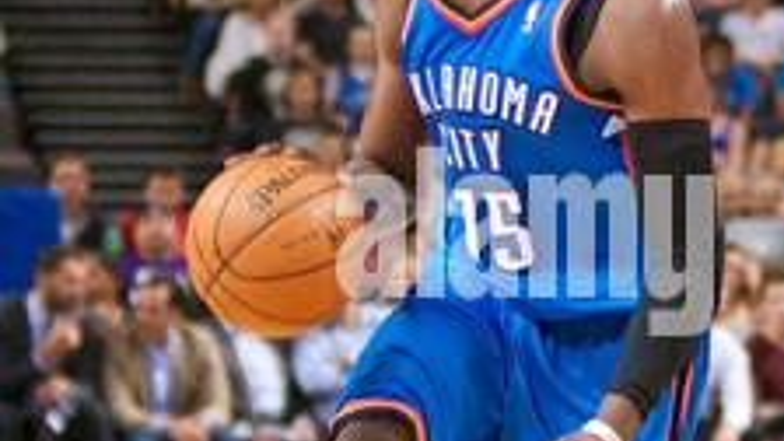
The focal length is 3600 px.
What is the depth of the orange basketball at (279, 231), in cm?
618.4
